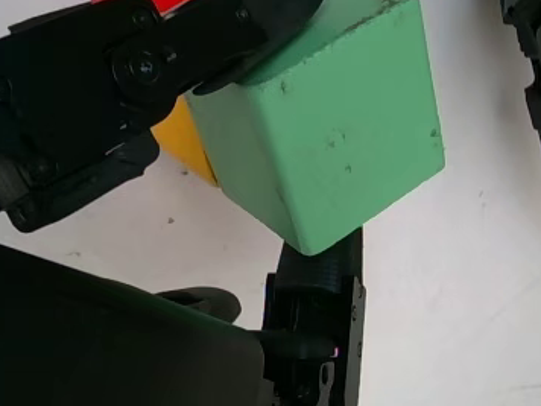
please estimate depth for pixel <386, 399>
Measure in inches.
16.9 in
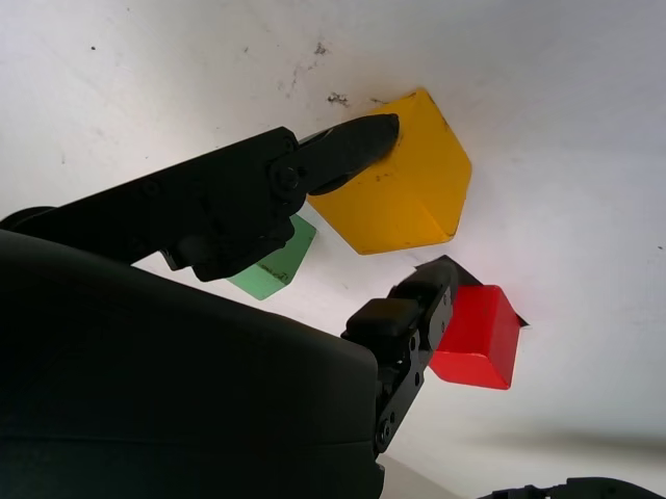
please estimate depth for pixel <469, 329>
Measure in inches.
9.5 in
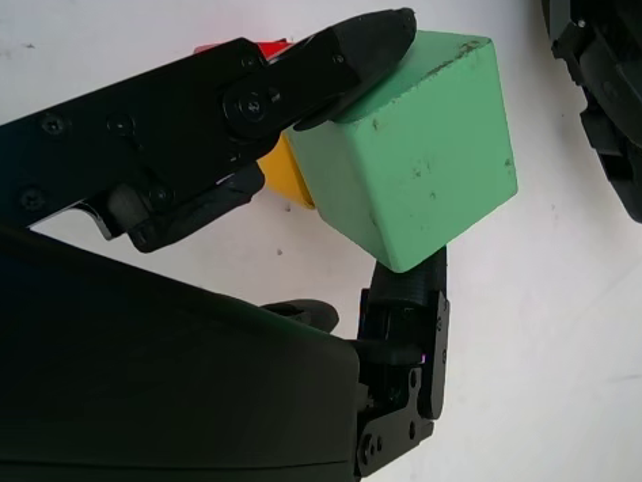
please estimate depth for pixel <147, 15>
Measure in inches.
9.2 in
